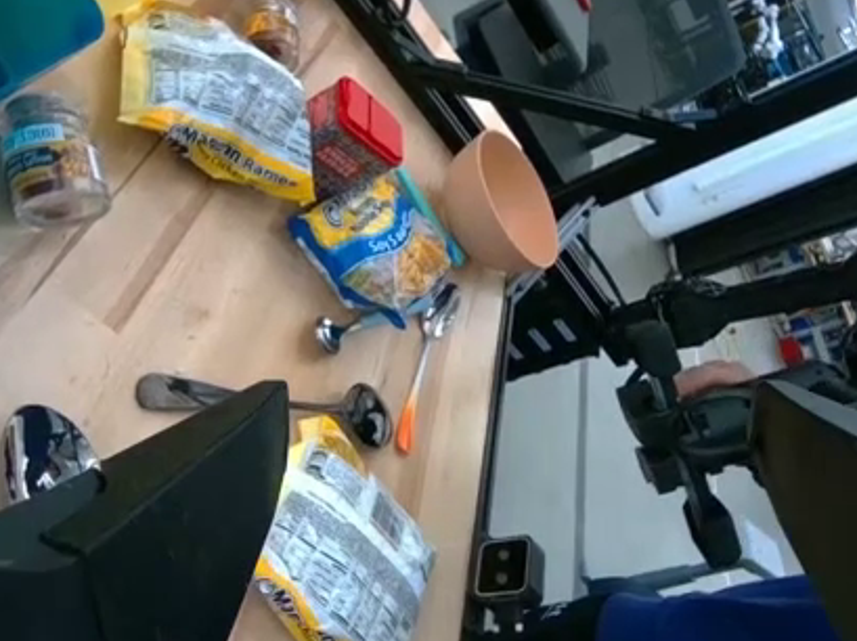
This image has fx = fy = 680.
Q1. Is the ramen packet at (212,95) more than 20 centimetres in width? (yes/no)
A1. no

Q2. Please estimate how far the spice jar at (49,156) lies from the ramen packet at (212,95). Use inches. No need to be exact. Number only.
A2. 5

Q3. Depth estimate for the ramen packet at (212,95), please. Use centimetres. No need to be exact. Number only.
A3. 40

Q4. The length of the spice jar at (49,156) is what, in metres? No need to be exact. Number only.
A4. 0.06

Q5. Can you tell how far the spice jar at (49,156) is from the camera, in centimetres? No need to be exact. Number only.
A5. 31

